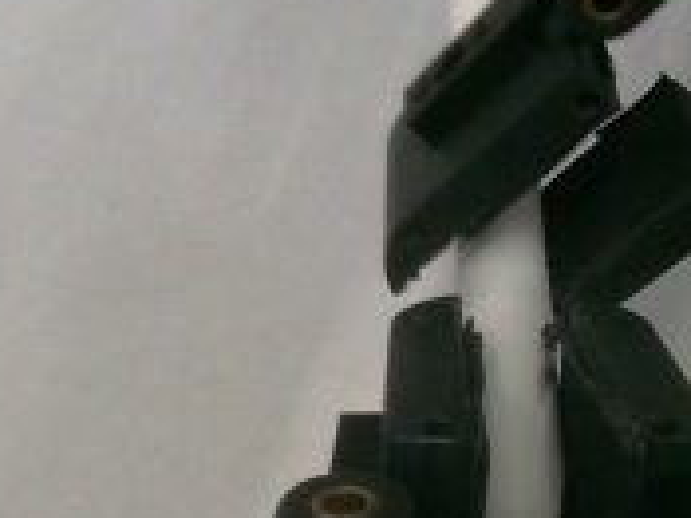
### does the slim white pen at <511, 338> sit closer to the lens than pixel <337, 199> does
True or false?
true

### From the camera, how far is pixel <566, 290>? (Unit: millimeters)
111 mm

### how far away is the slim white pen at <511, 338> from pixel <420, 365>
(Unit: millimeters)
13 mm

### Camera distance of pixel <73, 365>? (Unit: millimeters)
173 mm

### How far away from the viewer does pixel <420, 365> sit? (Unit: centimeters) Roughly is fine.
9 cm

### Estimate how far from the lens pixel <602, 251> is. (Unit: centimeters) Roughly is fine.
12 cm

